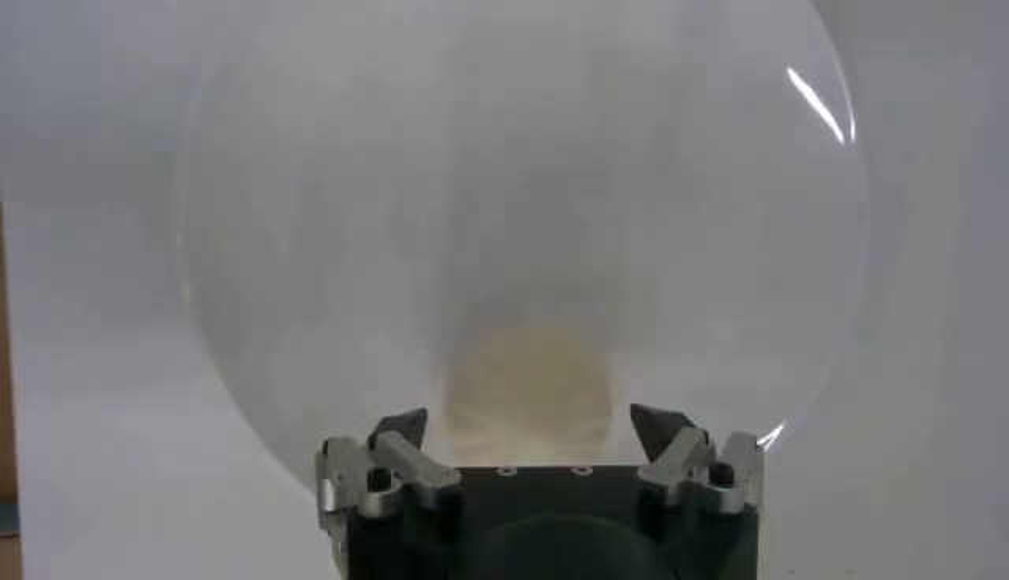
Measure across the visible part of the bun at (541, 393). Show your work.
Actual size ≈ 8.4 cm
Edges: (444, 397), (610, 391)
Size in the image = √((610 − 444)² + (397 − 391)²) = 166 px
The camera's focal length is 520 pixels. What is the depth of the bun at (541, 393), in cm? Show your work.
Distance = focal length × actual size / size in the image = 520 × 8.4 / 166 = 26.3 cm
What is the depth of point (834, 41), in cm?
26.7
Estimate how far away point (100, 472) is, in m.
0.230
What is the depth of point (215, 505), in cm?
24.1
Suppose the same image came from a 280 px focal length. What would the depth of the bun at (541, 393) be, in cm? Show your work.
Distance = focal length × actual size / size in the image = 280 × 8.4 / 166 = 14.2 cm
